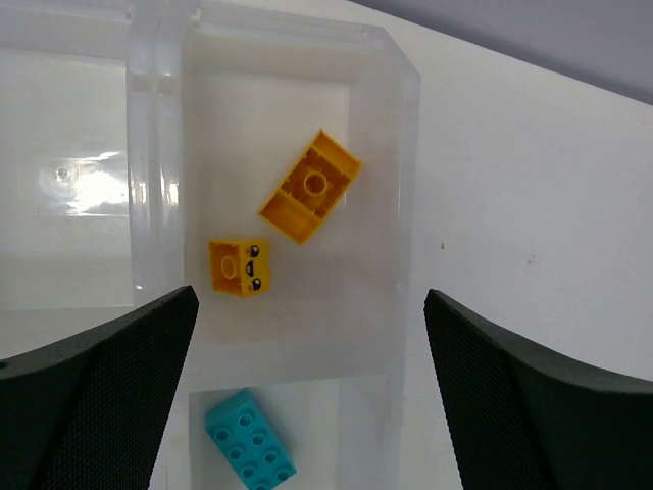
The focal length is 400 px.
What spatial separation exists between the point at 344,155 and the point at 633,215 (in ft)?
0.884

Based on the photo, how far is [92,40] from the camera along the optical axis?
0.654 ft

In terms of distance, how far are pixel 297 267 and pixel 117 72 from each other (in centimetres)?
15.4

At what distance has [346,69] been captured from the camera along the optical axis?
0.234 metres

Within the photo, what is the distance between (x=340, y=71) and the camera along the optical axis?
238 mm

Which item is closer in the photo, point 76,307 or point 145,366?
point 145,366

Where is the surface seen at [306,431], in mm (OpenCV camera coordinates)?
(-13, 130, 282)

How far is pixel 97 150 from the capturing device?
22.4 cm

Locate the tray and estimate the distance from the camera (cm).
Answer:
(405, 184), 19.6 cm

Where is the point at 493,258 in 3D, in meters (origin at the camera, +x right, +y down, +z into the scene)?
(0.128, 0.008, 0.302)

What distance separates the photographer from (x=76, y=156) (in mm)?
221

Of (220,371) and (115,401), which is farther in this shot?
(220,371)

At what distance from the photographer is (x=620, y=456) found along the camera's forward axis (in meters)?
0.056

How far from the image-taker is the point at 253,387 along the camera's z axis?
0.878 feet

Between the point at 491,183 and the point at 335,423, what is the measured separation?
0.683 feet

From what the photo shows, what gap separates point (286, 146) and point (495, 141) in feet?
0.500

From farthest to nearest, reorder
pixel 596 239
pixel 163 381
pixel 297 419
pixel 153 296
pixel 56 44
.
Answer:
pixel 596 239
pixel 297 419
pixel 56 44
pixel 153 296
pixel 163 381

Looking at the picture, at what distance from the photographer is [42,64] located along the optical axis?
0.211 meters
